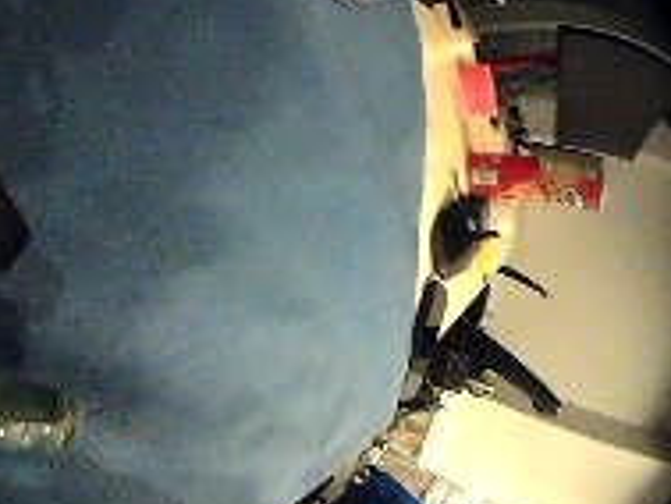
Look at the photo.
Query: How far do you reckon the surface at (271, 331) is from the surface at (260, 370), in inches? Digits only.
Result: 0.9
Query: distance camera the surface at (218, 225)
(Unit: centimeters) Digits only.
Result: 11.3
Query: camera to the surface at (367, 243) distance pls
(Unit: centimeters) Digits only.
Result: 20.0
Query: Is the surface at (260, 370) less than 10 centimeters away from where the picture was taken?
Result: No
